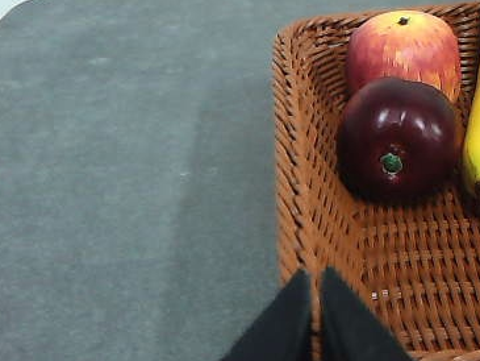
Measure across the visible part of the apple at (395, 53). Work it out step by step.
Real span ~ 6.5 cm
Edge pixels: (348, 50), (459, 58)
Apparent span = sqrt((459 - 348)**2 + (58 - 50)**2) = 111 px
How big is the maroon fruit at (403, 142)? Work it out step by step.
Real span ~ 6.2 cm
Edge pixels: (338, 130), (459, 153)
Apparent span = sqrt((459 - 338)**2 + (153 - 130)**2) = 123 px
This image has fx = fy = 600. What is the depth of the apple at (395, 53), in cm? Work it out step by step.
Depth = focal length * real span / apparent span = 600 * 6.5 / 111 = 35.1 cm
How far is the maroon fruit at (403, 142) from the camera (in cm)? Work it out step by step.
Depth = focal length * real span / apparent span = 600 * 6.2 / 123 = 30.2 cm
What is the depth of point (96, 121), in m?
0.43
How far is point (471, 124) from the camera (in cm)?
31.2
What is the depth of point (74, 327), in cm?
26.9
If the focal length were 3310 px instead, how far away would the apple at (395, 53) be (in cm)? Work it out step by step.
Depth = focal length * real span / apparent span = 3310 * 6.5 / 111 = 193.8 cm
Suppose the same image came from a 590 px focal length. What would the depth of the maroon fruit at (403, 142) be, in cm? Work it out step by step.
Depth = focal length * real span / apparent span = 590 * 6.2 / 123 = 29.7 cm
